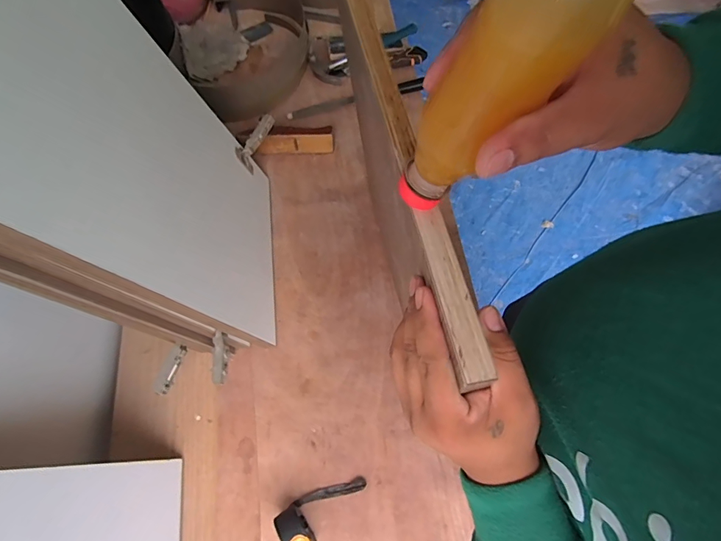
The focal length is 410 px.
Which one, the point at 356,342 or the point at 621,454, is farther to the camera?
the point at 356,342

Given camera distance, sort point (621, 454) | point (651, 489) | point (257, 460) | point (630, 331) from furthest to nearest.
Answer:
point (257, 460)
point (630, 331)
point (621, 454)
point (651, 489)

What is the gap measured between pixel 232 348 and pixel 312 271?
0.622 feet

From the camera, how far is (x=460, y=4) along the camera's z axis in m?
1.93

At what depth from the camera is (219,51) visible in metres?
0.98

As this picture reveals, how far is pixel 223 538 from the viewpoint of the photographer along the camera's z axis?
57.6 cm

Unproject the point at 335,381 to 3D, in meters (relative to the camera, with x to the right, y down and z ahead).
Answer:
(-0.041, 0.181, 0.669)

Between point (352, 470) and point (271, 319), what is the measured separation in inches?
10.69

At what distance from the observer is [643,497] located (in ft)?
0.67

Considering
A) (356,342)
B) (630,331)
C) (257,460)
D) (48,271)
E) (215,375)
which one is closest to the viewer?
(630,331)

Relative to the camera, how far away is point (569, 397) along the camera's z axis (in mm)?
274

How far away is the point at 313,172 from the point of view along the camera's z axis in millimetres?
833

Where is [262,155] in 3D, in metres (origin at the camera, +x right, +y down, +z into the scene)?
(-0.201, -0.236, 0.845)

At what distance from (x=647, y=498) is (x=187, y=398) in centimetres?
62.7

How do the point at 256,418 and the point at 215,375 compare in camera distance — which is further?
the point at 256,418

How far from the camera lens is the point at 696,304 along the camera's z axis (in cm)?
21.4

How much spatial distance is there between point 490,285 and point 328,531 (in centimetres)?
101.7

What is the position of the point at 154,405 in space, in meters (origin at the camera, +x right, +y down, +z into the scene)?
(-0.331, 0.216, 0.661)

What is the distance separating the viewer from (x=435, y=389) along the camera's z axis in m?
0.25

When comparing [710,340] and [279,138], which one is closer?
[710,340]

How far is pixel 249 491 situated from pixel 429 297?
502 mm

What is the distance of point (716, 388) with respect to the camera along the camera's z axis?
190 mm

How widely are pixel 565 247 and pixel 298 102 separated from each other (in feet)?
3.61
